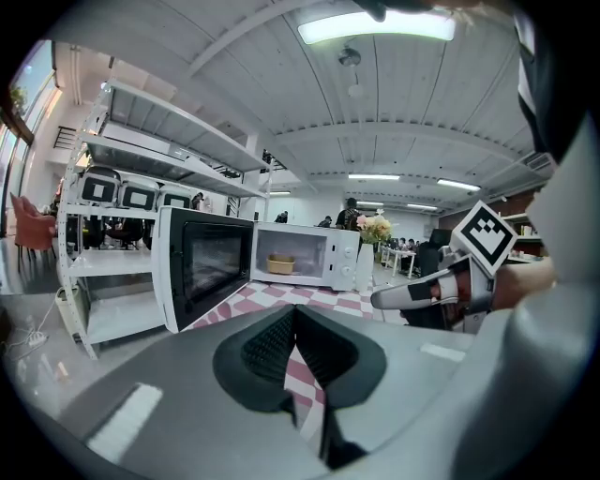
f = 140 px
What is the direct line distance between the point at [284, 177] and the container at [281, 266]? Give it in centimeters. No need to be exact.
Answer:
469 cm.
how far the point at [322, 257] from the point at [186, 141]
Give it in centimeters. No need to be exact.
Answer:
181 cm.
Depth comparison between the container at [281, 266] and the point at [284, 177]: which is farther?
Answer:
The point at [284, 177].
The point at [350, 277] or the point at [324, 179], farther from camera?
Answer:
The point at [324, 179].
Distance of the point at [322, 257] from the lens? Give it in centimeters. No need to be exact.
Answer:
59 cm.
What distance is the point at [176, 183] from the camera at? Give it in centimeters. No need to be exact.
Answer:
124 cm.
